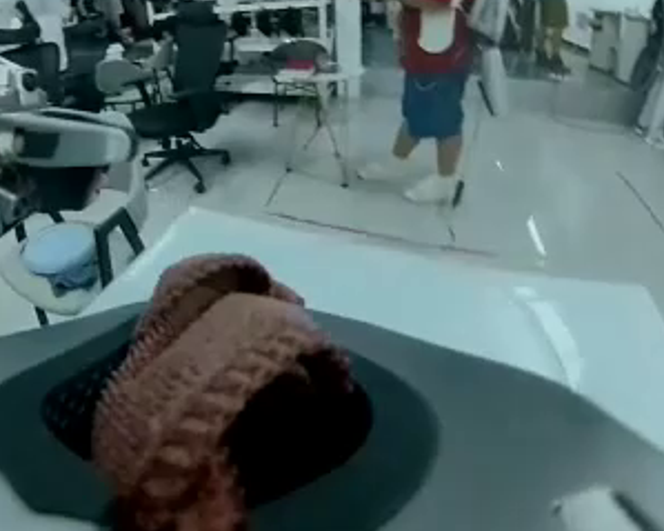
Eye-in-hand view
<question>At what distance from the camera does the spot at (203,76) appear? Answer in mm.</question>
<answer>Around 1714mm</answer>
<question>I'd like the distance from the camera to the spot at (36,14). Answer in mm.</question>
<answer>Around 3035mm</answer>
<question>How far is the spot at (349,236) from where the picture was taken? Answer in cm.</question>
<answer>Around 179.8cm</answer>
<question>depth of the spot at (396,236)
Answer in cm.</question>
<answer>Around 182.2cm</answer>
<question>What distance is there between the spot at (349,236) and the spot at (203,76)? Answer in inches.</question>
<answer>Around 51.4in</answer>
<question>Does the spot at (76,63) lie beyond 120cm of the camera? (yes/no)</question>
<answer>Yes</answer>
